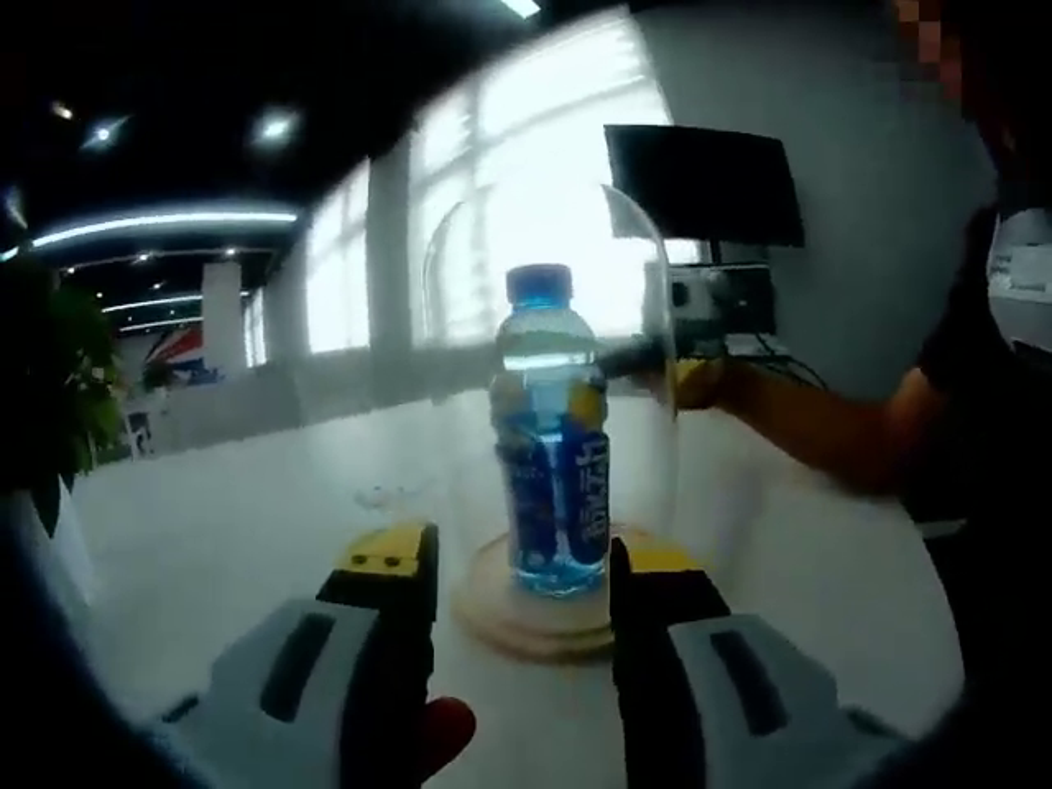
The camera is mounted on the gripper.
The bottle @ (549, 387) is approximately 6.0 cm in width.
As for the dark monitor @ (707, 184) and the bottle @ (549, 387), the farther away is the dark monitor.
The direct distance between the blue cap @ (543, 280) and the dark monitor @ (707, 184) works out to 96.5 cm.
